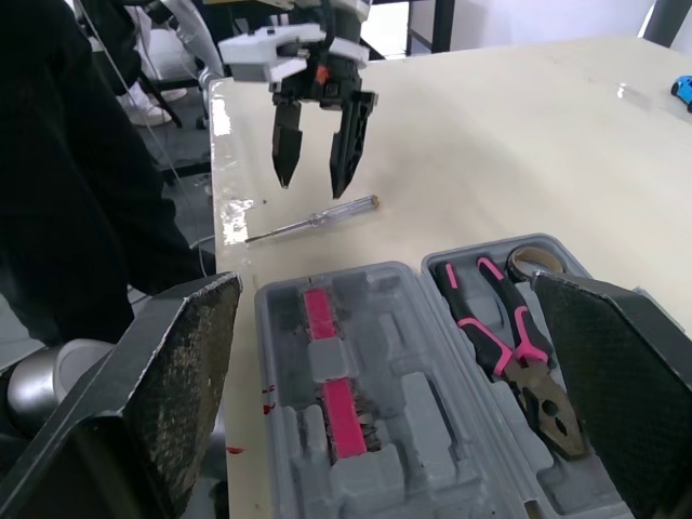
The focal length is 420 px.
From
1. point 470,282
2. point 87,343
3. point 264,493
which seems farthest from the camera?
point 87,343

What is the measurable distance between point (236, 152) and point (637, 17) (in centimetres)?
87.0

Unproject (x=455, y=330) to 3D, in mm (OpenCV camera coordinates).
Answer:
(71, 46, 277)

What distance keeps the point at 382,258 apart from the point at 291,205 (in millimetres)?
121

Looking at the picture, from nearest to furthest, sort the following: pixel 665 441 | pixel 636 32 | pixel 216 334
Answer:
pixel 665 441 → pixel 216 334 → pixel 636 32

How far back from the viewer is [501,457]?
219 millimetres

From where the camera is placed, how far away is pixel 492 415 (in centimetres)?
23.5

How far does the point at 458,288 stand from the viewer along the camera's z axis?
0.306 m

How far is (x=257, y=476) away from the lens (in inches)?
9.33

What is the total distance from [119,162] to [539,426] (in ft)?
2.788

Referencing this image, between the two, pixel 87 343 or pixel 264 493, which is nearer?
pixel 264 493

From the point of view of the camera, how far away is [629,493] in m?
0.068

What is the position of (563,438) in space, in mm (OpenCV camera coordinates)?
(115, 95, 223)

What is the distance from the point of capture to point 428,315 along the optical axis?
0.290 metres

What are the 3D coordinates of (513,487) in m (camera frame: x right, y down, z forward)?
(0.083, 0.113, 0.209)

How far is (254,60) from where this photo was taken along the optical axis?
26.0 cm

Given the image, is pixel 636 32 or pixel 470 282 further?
pixel 636 32

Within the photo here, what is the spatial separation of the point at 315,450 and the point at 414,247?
0.201 metres

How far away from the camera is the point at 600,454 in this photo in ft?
0.249

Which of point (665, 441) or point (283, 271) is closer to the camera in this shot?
point (665, 441)

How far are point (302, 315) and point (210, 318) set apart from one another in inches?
8.89

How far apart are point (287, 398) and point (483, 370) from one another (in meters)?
0.123

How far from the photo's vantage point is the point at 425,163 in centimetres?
48.0
